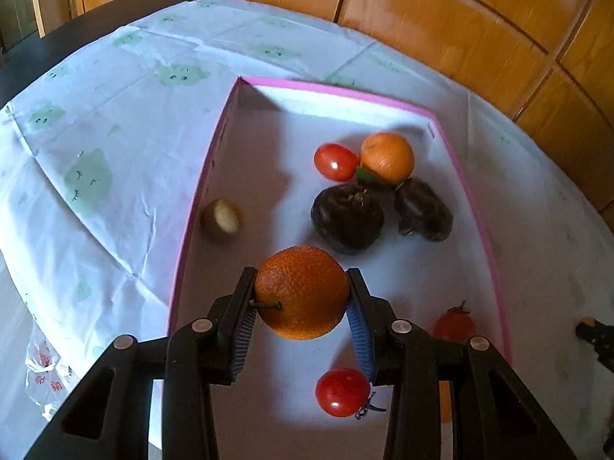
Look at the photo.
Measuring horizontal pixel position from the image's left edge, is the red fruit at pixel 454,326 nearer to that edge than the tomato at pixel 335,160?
No.
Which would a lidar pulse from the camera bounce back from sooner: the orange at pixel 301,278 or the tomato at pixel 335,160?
The orange.
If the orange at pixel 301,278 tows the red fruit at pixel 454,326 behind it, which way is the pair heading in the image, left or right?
Left.
